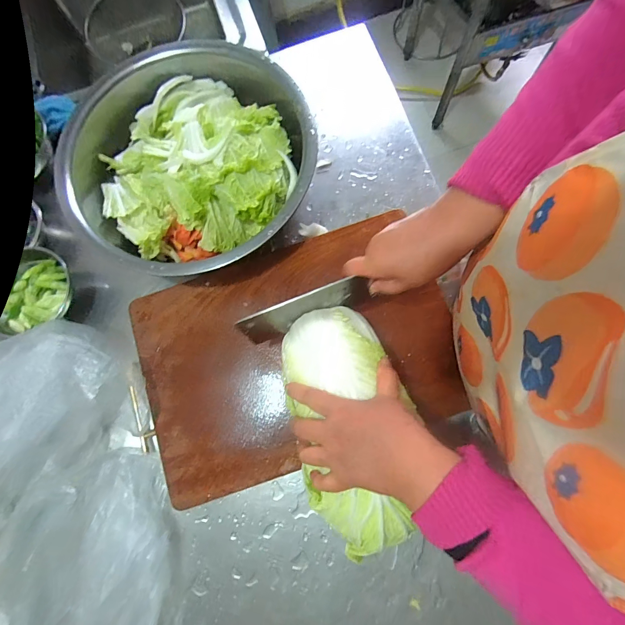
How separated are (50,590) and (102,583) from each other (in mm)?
51

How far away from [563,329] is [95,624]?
57.8cm

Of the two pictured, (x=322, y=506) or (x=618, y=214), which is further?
(x=322, y=506)

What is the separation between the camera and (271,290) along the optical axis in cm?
52.8

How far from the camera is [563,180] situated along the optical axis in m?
0.205

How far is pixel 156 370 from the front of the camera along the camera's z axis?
50.7 centimetres

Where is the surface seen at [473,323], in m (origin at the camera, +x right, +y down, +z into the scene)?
(0.151, 0.010, 0.314)

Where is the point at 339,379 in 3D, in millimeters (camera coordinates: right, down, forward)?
(30, 74, 371)

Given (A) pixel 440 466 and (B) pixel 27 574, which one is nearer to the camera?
(A) pixel 440 466

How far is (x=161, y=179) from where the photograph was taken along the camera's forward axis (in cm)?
48.9

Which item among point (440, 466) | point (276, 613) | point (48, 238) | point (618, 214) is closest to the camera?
point (618, 214)

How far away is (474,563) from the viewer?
242 mm

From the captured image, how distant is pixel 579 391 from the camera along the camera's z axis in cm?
17.5

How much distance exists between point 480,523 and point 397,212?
1.429 feet

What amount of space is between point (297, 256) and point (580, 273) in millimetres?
392

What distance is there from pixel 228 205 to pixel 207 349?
0.220 m

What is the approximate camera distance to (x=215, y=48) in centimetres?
50.9

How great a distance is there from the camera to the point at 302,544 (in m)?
0.478

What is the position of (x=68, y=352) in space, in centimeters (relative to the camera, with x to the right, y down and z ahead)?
(-30.9, 5.0, 42.3)

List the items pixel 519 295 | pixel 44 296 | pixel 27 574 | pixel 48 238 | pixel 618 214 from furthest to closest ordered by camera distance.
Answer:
1. pixel 48 238
2. pixel 44 296
3. pixel 27 574
4. pixel 519 295
5. pixel 618 214

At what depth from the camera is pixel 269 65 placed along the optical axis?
50.5 cm

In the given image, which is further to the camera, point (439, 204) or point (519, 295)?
point (439, 204)

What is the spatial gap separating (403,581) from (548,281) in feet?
1.532
